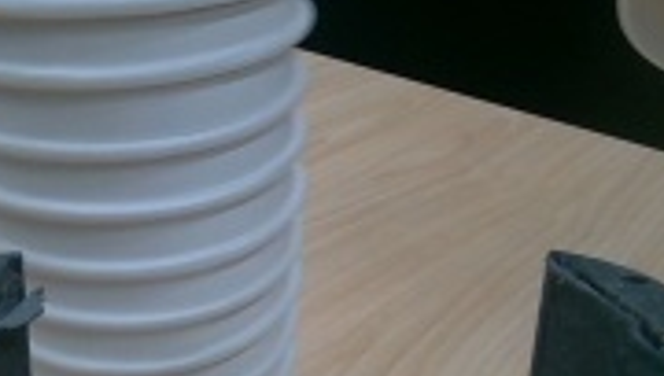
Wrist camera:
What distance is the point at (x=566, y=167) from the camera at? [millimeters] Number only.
510
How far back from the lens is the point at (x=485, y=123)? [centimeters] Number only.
56.6
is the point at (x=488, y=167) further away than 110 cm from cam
No.
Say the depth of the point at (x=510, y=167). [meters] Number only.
0.504
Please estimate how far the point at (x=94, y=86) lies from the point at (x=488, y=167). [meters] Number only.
0.378
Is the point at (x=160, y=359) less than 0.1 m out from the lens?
No.
